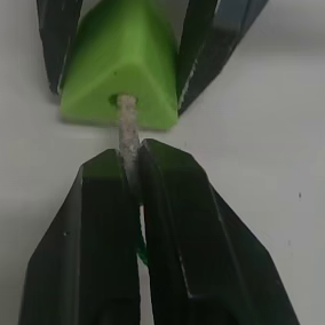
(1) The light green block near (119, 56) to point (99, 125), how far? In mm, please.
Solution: ~27 mm
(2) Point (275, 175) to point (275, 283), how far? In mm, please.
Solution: ~73 mm
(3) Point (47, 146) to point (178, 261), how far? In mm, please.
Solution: ~73 mm
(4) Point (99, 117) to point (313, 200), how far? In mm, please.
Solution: ~64 mm
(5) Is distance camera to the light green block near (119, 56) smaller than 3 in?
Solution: No.
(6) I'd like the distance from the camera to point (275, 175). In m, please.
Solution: Approximately 0.136 m.
